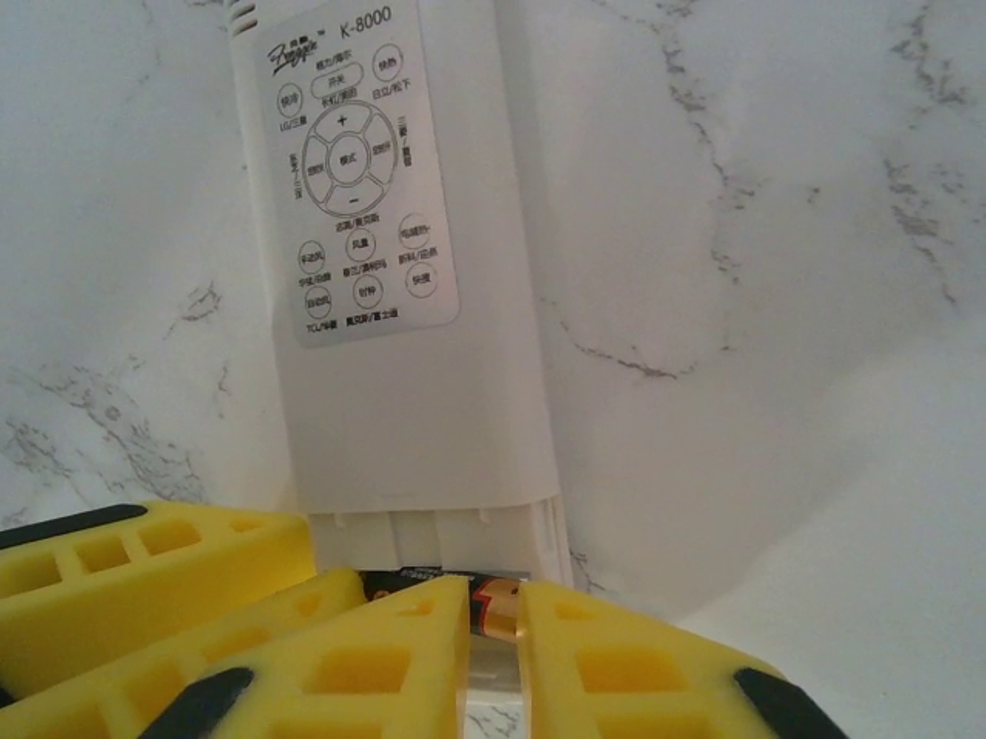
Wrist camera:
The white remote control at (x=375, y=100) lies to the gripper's left.
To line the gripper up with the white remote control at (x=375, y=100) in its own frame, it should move 22 millimetres to the left and 71 millimetres up.
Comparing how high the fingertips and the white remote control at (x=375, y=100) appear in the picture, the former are lower.
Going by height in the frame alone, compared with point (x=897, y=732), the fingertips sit higher.
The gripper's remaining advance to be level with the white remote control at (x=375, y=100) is 47 millimetres.
